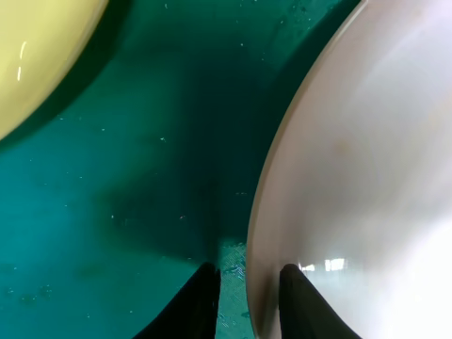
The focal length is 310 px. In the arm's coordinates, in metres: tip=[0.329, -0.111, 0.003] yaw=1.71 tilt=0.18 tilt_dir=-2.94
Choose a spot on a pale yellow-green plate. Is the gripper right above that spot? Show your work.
Pale yellow-green plate: at (16, 39)
Where the gripper would land: (246, 278)
Error right in the image ≈ -0.060 m
Error up in the image ≈ 0.069 m
Image right, in the arm's axes = (cos(yaw), sin(yaw)) = (cos(1.71), sin(1.71)) = (-0.139, 0.990)
Image up, in the arm's axes = (-sin(yaw), cos(yaw)) = (-0.990, -0.139)
Move = error right × image right + error up × image up = -0.060 × (-0.139, 0.990) + 0.069 × (-0.990, -0.139) = (-0.060, -0.069) m
Goal = tip + move = (0.329, -0.111) + (-0.060, -0.069) = (0.269, -0.180) m
Distance to move = √((-0.060)² + (-0.069)²) = 0.091 m
Lined up (within 0.02 m)? 0.091 ≥ 0.02, so no
